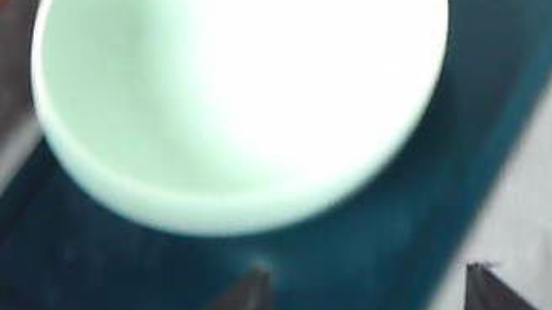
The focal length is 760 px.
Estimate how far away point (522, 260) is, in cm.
26.2
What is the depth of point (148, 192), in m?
0.228
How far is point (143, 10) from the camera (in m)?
0.281
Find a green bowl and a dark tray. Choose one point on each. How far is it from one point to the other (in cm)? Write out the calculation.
Green bowl: pixel (239, 39), depth ≈ 29.3 cm
Dark tray: pixel (86, 287), depth ≈ 27.8 cm
Offset in the image plane ≈ 10.6 cm
Depth offset = 29.3 - 27.8 = 1.5 cm
Total distance = sqrt(offset in the image plane^2 + depth offset^2) = sqrt(10.6^2 + 1.5^2) = 10.7 cm
